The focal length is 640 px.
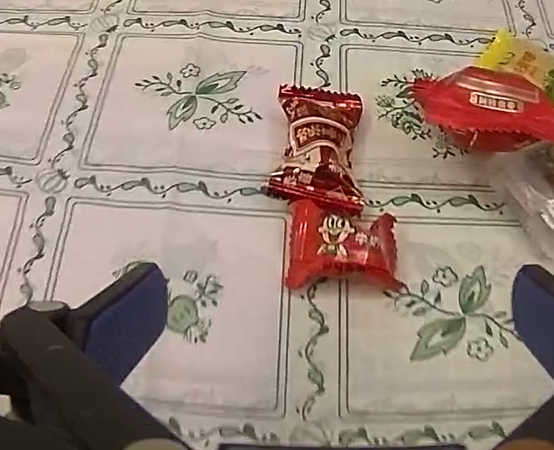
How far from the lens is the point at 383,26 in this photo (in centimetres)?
27.6

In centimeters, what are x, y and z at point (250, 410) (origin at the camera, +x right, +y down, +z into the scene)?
(-0.9, 5.8, 19.4)

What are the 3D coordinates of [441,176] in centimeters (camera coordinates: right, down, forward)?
(6.2, -1.8, 23.5)

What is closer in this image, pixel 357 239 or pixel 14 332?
pixel 14 332

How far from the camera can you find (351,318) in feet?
0.683

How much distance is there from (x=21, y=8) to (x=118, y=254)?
147mm

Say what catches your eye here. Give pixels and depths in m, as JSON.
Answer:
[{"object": "green-patterned white cloth", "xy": [18, 56], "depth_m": 0.266}]

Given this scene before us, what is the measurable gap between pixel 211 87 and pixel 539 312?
6.86 inches

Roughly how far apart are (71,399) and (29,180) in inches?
6.96

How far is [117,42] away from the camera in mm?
270

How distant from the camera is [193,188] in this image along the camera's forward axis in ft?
0.764

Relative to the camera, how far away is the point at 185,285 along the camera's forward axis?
0.703ft

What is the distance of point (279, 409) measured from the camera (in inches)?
7.63

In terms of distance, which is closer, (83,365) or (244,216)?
(83,365)

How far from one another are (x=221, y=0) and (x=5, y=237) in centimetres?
14.6

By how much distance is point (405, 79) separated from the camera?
0.852 feet

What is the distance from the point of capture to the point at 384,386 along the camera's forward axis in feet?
0.645

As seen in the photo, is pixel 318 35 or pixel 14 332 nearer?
pixel 14 332
